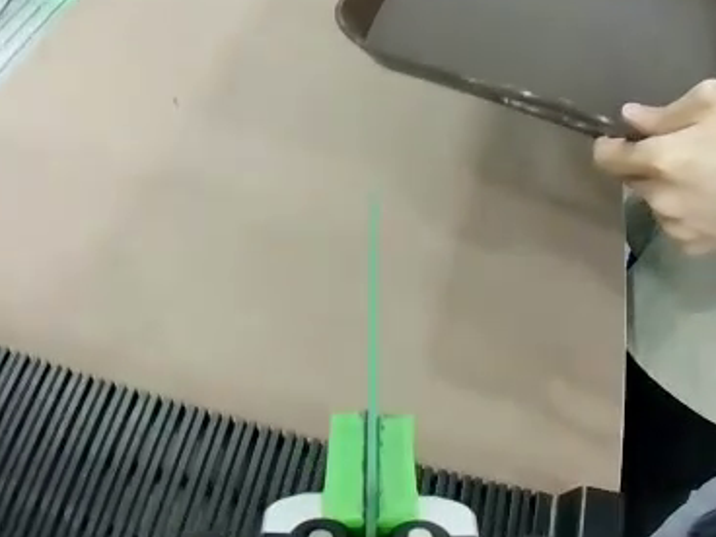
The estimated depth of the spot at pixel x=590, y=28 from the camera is 0.45 meters.
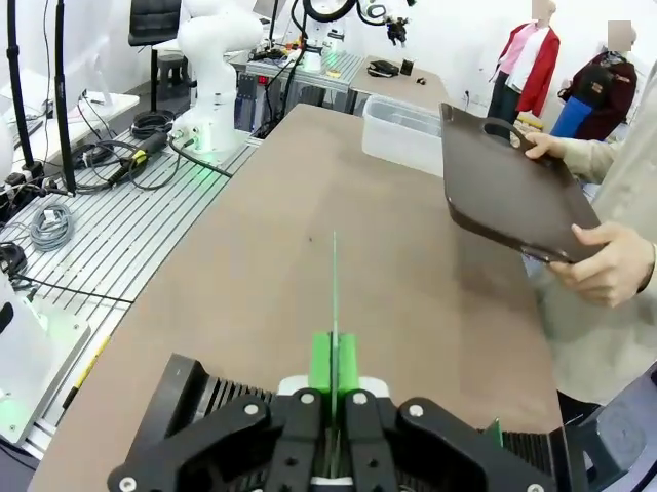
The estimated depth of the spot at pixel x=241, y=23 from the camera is 0.79 meters.
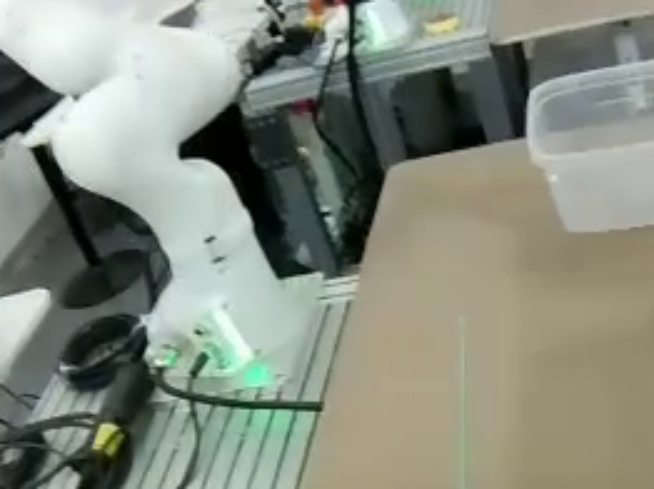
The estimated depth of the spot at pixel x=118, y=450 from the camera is 1.04 meters.
